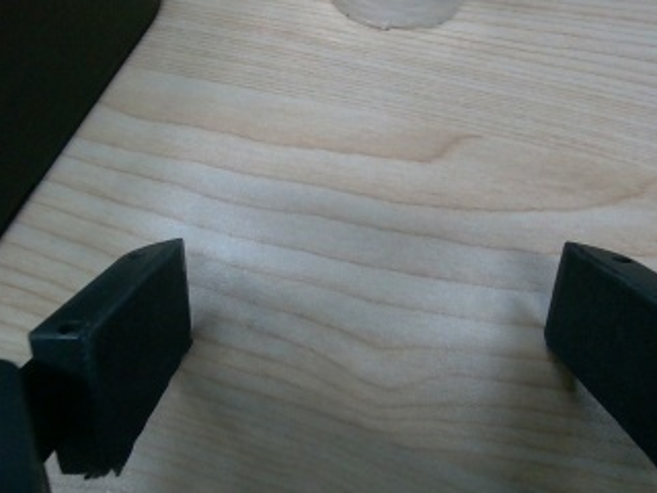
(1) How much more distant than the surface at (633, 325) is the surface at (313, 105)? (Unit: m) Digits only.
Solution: 0.06
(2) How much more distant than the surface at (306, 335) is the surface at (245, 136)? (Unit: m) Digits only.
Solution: 0.03
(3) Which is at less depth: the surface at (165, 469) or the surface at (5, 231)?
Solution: surface at (165, 469)
